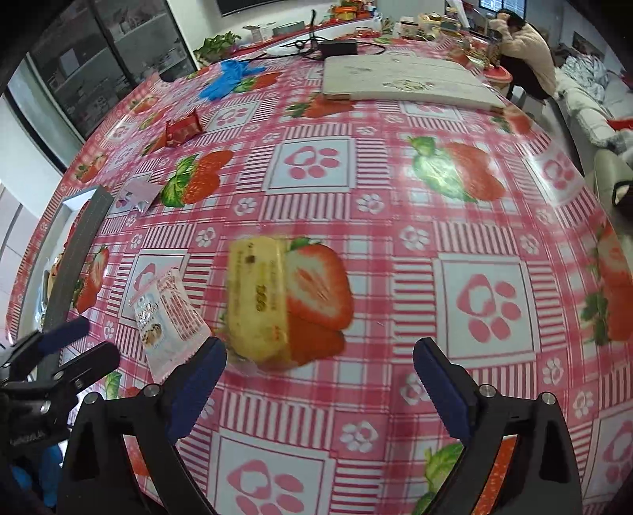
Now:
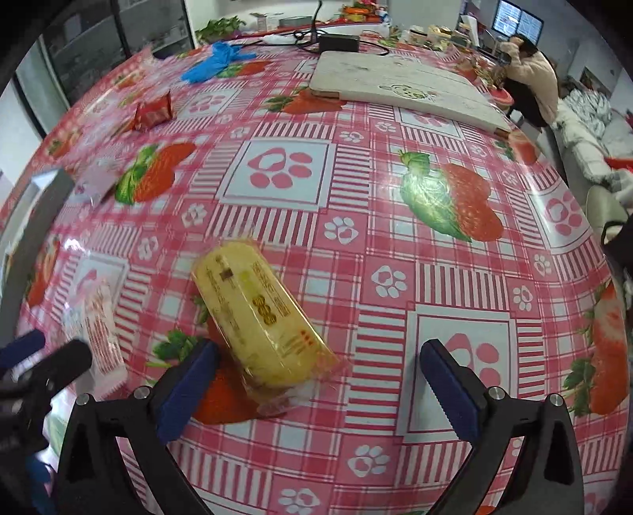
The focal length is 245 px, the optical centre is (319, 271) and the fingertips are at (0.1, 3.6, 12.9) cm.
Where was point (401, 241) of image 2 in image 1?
[420, 207]
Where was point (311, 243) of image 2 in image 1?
[348, 215]
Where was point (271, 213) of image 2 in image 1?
[312, 197]
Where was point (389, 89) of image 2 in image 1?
[392, 85]
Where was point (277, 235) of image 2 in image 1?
[319, 212]
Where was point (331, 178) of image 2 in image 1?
[356, 165]
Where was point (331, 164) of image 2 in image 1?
[354, 154]
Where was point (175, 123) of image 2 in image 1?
[207, 136]
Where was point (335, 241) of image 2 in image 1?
[367, 212]
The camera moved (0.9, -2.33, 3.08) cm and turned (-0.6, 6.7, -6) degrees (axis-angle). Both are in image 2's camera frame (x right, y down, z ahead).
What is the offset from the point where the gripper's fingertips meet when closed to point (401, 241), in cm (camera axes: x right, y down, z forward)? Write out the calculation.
In image 1: (420, 207)
Lens distortion: too large to triangulate
Estimated depth ≈ 13.6 cm
Right of the camera ≈ 4.8 cm
Down from the camera ≈ -1.7 cm
From the fingertips = (right, down, depth) − fingertips = (4.8, -1.7, 13.6) − (0.1, 3.6, 12.9) = (4.7, -5.3, 0.7) cm
Would closing now pinch that exact spot? no
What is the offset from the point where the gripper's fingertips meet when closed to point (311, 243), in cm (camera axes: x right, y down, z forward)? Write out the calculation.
In image 1: (348, 215)
Lens distortion: small
Corrected for the turn = (348, 215) rotated by (0.6, -6.7, 6) degrees = (325, 215)
Parallax in y = 215 − 243 = -28 px
Pixels from centre = 215 − 271 = -56 px
Depth = (focal length × move down − pixels from centre × move ahead) ÷ parallax = (245 × (-2.33) − (-56) × 3.08) ÷ (-28) = (-570.85 − (-172.48)) ÷ (-28) = -398.37 ÷ (-28) = 14.2 cm
Right of the camera = (x − centre x) × depth ÷ focal length = (311 − 319) × 14.2 ÷ 245 = -0.5 cm
Down from the camera = (y − centre y) × depth ÷ focal length = (243 − 271) × 14.2 ÷ 245 = -1.6 cm
From the fingertips = (right, down, depth) − fingertips = (-0.5, -1.6, 14.2) − (0.1, 3.6, 12.9) = (-0.6, -5.2, 1.3) cm
Would closing now pinch that exact spot? no
